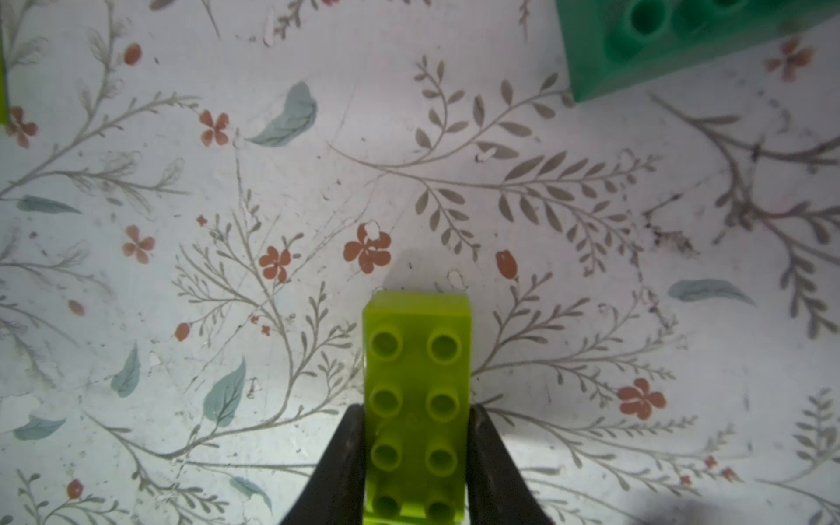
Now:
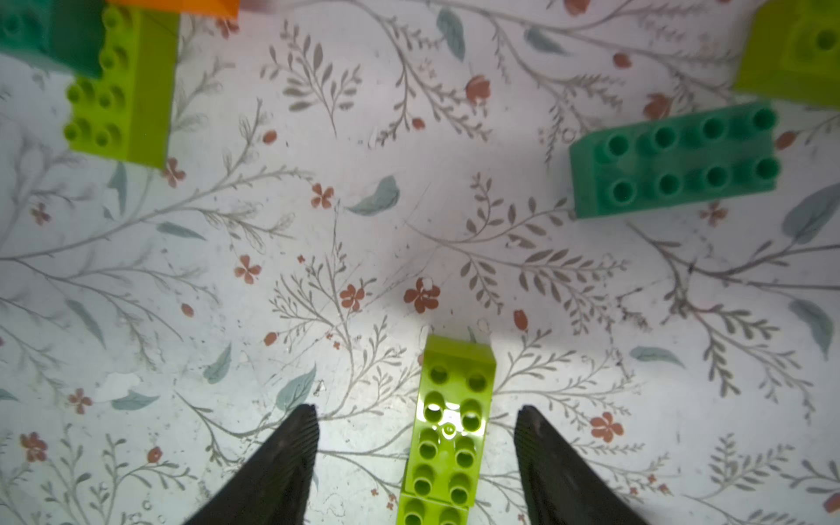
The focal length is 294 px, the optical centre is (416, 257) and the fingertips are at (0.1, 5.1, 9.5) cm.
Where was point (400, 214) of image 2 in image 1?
[321, 137]
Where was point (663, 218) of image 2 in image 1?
[709, 80]
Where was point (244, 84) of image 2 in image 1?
out of view
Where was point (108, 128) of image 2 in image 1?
out of view
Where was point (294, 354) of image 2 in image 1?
[215, 348]
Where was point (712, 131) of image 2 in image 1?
out of view
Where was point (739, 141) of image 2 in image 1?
out of view
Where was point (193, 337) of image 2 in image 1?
[90, 342]
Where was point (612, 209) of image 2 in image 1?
[631, 53]
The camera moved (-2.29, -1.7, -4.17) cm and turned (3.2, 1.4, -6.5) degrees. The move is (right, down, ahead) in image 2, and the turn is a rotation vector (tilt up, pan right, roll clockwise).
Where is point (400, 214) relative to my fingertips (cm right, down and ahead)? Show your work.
In image 1: (321, 137)
Lens distortion: small
With the camera's turn undone = (321, 137) rotated by (-3.2, -1.4, 6.5) degrees = (328, 145)
Shift in x = 328 − 400 = -72 px
Pixels from centre = 328 − 416 = -88 px
Depth = (focal length × move right − pixels from centre × move ahead) ÷ shift = (294 × (-2.29) − (-88) × (-4.17)) ÷ (-72) = (-673.26 − 366.96) ÷ (-72) = -1040.22 ÷ (-72) = 14.4 cm
Right of the camera ≈ -0.8 cm
Down from the camera ≈ -1.9 cm
Offset = (right, down, depth) − fingertips = (-0.8, -1.9, 14.4) − (0.1, 5.1, 9.5) = (-0.9, -7.0, 4.9) cm
Between the fingers? no
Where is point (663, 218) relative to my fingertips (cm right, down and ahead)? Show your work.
In image 1: (709, 80)
Lens distortion: small
With the camera's turn undone = (709, 80) rotated by (-3.2, -1.4, 6.5) degrees = (703, 137)
Shift in y = 137 − 218 = -81 px
Pixels from centre = 137 − 257 = -120 px
Depth = (focal length × move down − pixels from centre × move ahead) ÷ shift = (294 × (-1.7) − (-120) × (-4.17)) ÷ (-81) = (-499.8 − 500.4) ÷ (-81) = -1000.2 ÷ (-81) = 12.3 cm
Right of the camera = (x − centre x) × depth ÷ focal length = (663 − 416) × 12.3 ÷ 294 = 10.3 cm
Down from the camera = (y − centre y) × depth ÷ focal length = (218 − 257) × 12.3 ÷ 294 = -1.6 cm
Offset = (right, down, depth) − fingertips = (10.3, -1.6, 12.3) − (0.1, 5.1, 9.5) = (10.2, -6.7, 2.8) cm
Between the fingers? no
